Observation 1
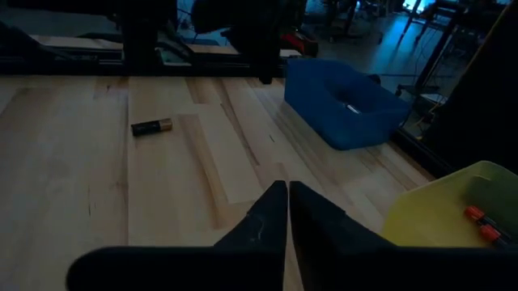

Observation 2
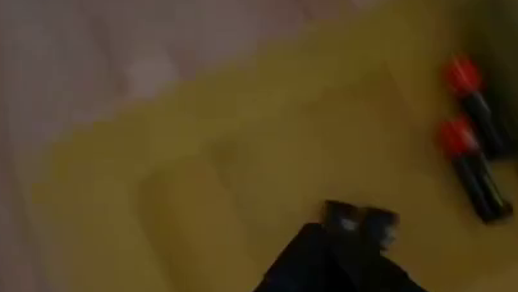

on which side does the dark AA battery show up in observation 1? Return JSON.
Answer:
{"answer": "left"}
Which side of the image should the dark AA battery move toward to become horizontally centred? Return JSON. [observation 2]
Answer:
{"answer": "left"}
